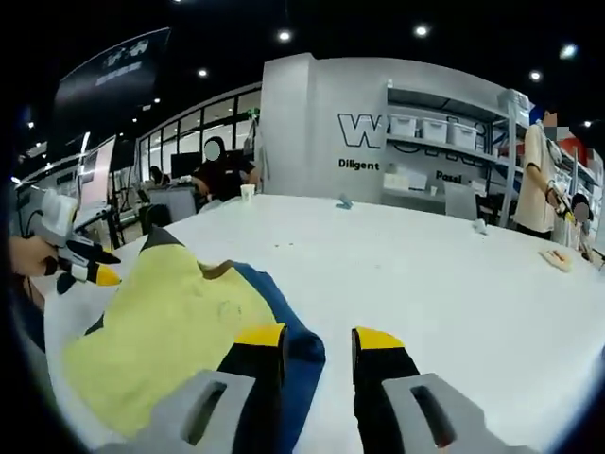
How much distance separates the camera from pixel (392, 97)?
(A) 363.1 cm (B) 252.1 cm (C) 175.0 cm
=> C
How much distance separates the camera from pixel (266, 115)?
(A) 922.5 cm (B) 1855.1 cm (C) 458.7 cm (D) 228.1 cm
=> D
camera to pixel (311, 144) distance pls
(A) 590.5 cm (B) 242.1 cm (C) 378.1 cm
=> B
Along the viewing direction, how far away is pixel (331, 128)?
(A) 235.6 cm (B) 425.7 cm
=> A
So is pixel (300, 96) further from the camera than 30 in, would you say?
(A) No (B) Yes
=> B
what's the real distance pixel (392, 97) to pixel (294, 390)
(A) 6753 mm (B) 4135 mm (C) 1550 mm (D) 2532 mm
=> D
